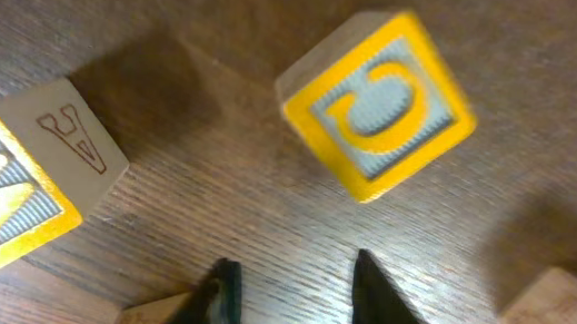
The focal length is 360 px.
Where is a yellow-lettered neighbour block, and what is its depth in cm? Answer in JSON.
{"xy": [378, 114], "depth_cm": 7.3}
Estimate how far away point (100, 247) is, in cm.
11.4
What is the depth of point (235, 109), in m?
0.101
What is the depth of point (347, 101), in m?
0.071
